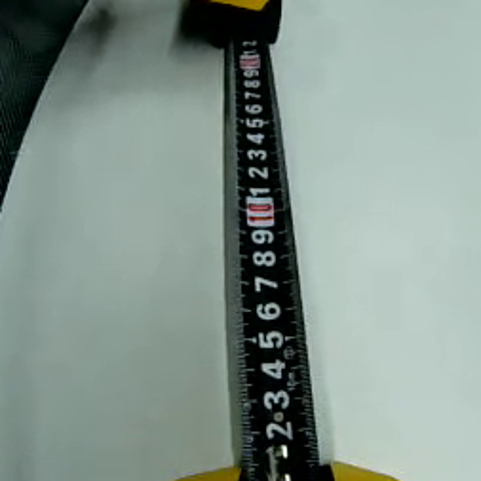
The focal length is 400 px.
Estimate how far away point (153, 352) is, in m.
0.143
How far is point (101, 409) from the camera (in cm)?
13.4
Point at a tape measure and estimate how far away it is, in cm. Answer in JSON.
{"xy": [278, 447], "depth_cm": 10.9}
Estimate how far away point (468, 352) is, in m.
0.141
